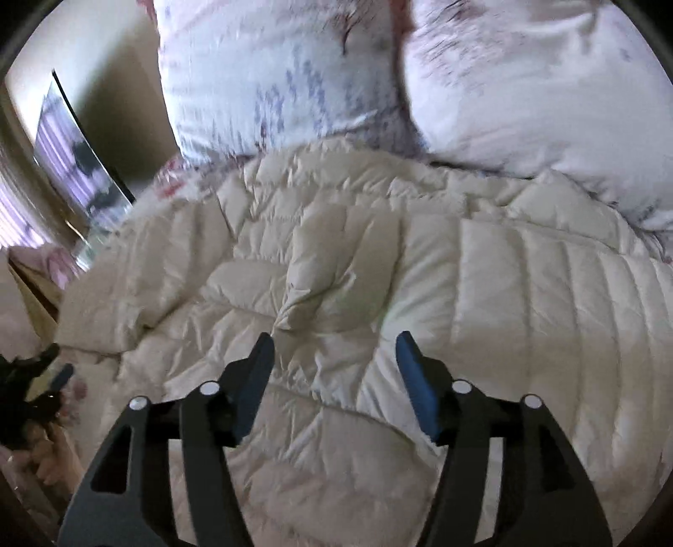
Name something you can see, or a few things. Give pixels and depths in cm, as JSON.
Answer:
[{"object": "folded sleeve", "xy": [332, 269], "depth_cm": 15.0}]

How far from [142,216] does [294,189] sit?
0.33 meters

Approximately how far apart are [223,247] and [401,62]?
267 mm

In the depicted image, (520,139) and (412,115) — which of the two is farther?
(412,115)

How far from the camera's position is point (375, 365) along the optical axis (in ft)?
0.47

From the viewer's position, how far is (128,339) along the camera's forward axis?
7.16 inches

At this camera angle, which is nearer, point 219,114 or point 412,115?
point 412,115

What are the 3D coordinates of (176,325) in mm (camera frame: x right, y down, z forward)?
(-136, 43, 188)

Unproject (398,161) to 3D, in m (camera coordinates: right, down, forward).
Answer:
(0.063, -0.113, 0.235)

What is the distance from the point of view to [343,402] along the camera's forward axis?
13.3 centimetres

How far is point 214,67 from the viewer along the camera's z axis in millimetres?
227

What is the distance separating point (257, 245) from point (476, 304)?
17.6 cm

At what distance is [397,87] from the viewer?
225mm

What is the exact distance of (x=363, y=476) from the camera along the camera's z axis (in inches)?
4.18

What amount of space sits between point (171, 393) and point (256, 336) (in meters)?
0.09

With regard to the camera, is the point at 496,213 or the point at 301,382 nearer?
the point at 301,382

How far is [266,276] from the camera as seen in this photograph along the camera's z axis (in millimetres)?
195

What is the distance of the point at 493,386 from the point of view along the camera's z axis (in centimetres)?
10.8
